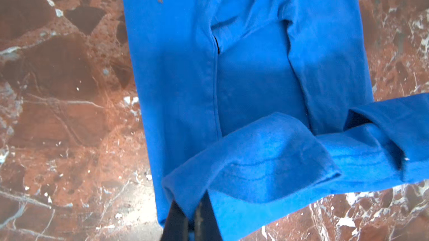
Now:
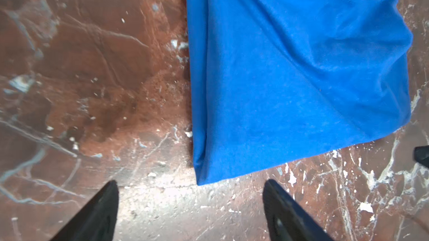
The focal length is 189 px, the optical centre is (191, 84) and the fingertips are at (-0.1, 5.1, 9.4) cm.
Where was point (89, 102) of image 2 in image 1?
[56, 163]
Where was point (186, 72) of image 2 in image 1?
[141, 123]
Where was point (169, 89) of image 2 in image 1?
[126, 141]
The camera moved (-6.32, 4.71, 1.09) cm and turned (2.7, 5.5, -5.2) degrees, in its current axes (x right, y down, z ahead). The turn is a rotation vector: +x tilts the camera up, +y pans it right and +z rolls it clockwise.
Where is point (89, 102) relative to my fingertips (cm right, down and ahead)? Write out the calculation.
Match in image 1: (56, 163)
Lens distortion: small
Corrected for the turn = (56, 163) rotated by (-2.7, -5.5, 5.2) degrees = (15, 166)
Parallax in x = 15 - 89 = -74 px
Pixels from centre = 15 - 191 = -176 px
Depth = (focal length × move right - pixels from centre × move ahead) / parallax = (189 × (-6.32) - (-176) × 1.09) / (-74) = (-1194.48 - (-191.84)) / (-74) = -1002.64 / (-74) = 13.5 cm
Right of the camera = (x - centre x) × depth / focal length = (89 - 191) × 13.5 / 189 = -7.3 cm
Down from the camera = (y - centre y) × depth / focal length = (102 - 84) × 13.5 / 189 = 1.3 cm
From the fingertips = (right, down, depth) - fingertips = (-7.3, 1.3, 13.5) - (-0.1, 5.1, 9.4) = (-7.2, -3.8, 4.1) cm
Is that point where the fingertips would close? no
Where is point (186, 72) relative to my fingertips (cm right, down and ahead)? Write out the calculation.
Match in image 1: (141, 123)
Lens distortion: small
Corrected for the turn = (141, 123) rotated by (-2.7, -5.5, 5.2) degrees = (116, 128)
Parallax in x = 116 - 186 = -70 px
Pixels from centre = 116 - 191 = -75 px
Depth = (focal length × move right - pixels from centre × move ahead) / parallax = (189 × (-6.32) - (-75) × 1.09) / (-70) = (-1194.48 - (-81.75)) / (-70) = -1112.73 / (-70) = 15.9 cm
Right of the camera = (x - centre x) × depth / focal length = (186 - 191) × 15.9 / 189 = -0.4 cm
Down from the camera = (y - centre y) × depth / focal length = (72 - 84) × 15.9 / 189 = -1.0 cm
From the fingertips = (right, down, depth) - fingertips = (-0.4, -1.0, 15.9) - (-0.1, 5.1, 9.4) = (-0.3, -6.1, 6.5) cm
Is that point where the fingertips would close? no
